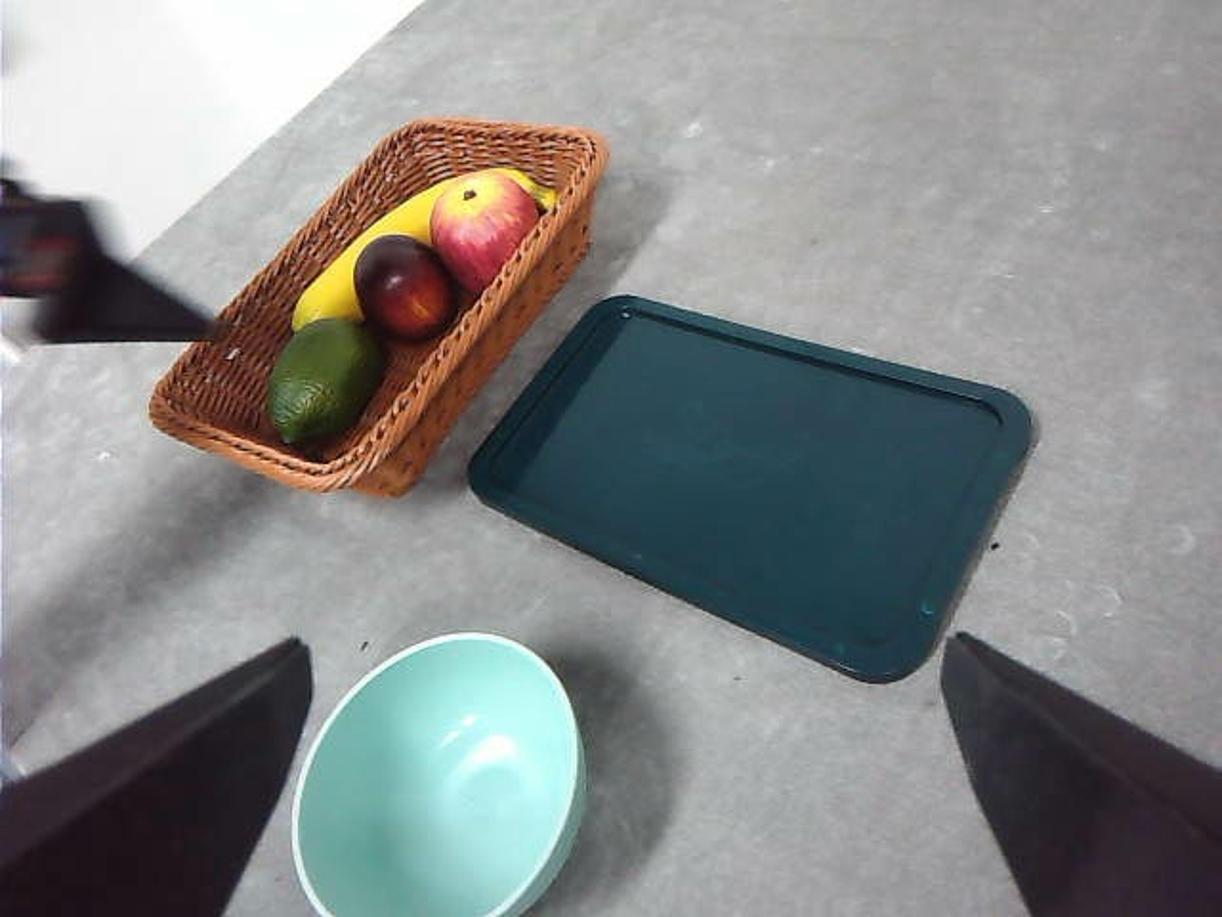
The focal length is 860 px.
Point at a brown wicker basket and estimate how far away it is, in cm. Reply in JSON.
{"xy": [210, 400], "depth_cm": 54.2}
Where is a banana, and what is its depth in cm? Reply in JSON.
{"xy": [329, 297], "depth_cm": 55.2}
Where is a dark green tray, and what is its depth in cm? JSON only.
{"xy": [804, 488], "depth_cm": 42.6}
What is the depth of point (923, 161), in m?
0.55
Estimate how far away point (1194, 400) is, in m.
0.40
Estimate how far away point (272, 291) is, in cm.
56.8
